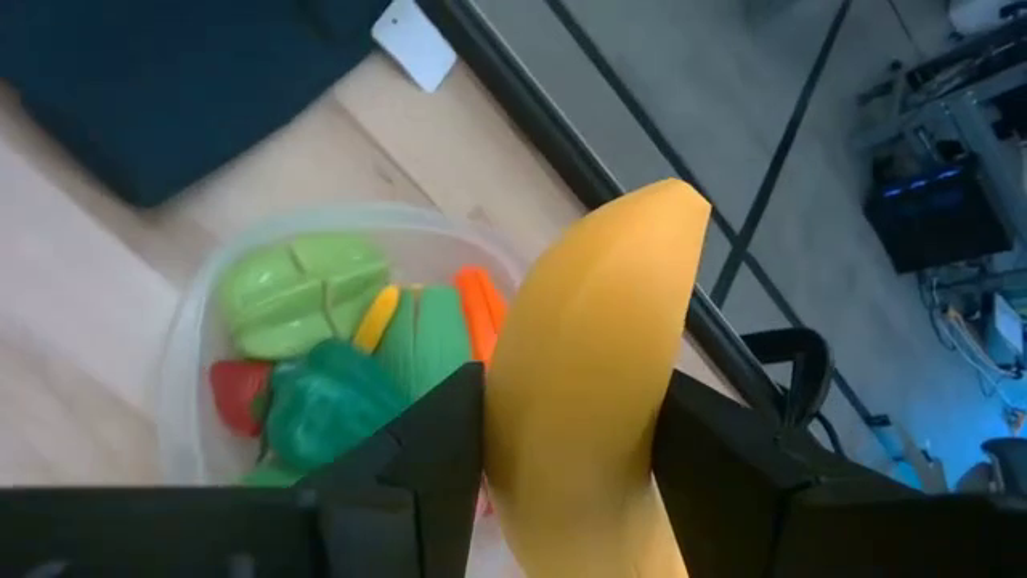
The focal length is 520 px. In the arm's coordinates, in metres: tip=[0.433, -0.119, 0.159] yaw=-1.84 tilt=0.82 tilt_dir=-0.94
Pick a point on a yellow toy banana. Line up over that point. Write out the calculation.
Yellow toy banana: pixel (594, 354)
Where the gripper would land: (389, 400)
Error right in the picture ≈ -0.014 m (measured in the arm's xy plane; from this camera angle, the point appears right of the landing spot)
Error up in the picture ≈ 0.002 m
Picture right, in the arm's axes = (cos(yaw), sin(yaw)) = (cos(-1.84), sin(-1.84)) = (-0.266, -0.964)
Picture up, in the arm's axes = (-sin(yaw), cos(yaw)) = (0.964, -0.266)
Move = error right × picture right + error up × picture up = -0.014 × (-0.266, -0.964) + 0.002 × (0.964, -0.266) = (0.006, 0.013) m
New position = tip + move = (0.433, -0.119) + (0.006, 0.013) = (0.439, -0.106) m
Length of the move = √(0.006² + 0.013²) = 0.014 m
Lined up before the move (within 0.02 m)? 0.014 < 0.02, so yes
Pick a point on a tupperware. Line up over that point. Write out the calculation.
Tupperware: pixel (182, 362)
Where the gripper would land: (389, 400)
Error right in the picture ≈ -0.067 m
Error up in the picture ≈ 0.013 m
Picture right, in the arm's axes = (cos(yaw), sin(yaw)) = (cos(-1.84), sin(-1.84)) = (-0.266, -0.964)
Picture up, in the arm's axes = (-sin(yaw), cos(yaw)) = (0.964, -0.266)
Move = error right × picture right + error up × picture up = -0.067 × (-0.266, -0.964) + 0.013 × (0.964, -0.266) = (0.030, 0.061) m
New position = tip + move = (0.433, -0.119) + (0.030, 0.061) = (0.463, -0.058) m
Length of the move = √(0.030² + 0.061²) = 0.068 m
Lined up before the move (within 0.02 m)? 0.068 ≥ 0.02, so no
